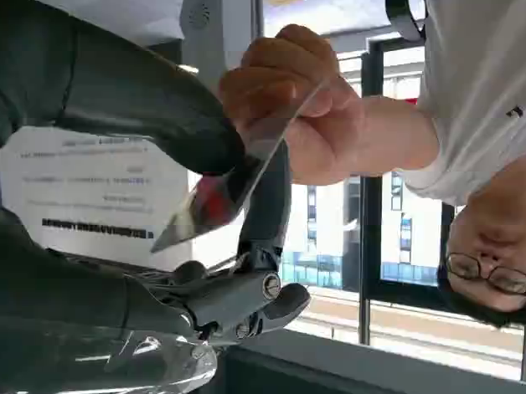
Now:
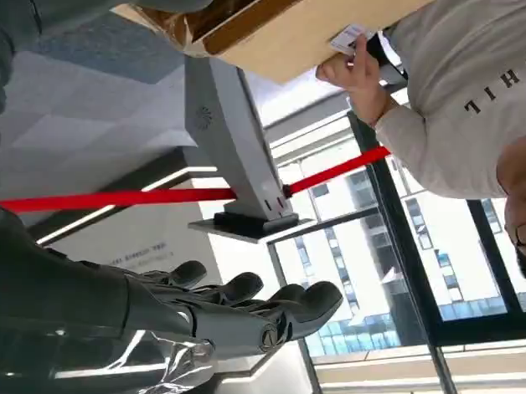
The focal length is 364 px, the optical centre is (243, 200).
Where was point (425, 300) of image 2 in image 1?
[372, 258]
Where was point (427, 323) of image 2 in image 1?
[365, 278]
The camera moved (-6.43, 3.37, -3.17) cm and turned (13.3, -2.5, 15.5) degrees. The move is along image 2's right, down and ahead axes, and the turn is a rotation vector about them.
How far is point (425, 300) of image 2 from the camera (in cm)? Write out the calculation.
Same point in image 1: (372, 258)
Lens distortion: small
With the camera's turn undone = (372, 258) rotated by (-13.3, 2.5, -15.5) degrees = (421, 308)
Disparity in y = 308 - 300 = 8 px, too small to triangulate
Depth by eye ≈ 316.1 cm
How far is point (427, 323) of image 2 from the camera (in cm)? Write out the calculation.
Same point in image 1: (365, 278)
Lens distortion: small
With the camera's turn undone = (365, 278) rotated by (-13.3, 2.5, -15.5) degrees = (422, 331)
Disparity in y = 331 - 323 = 8 px, too small to triangulate
Depth by eye ≈ 315.0 cm
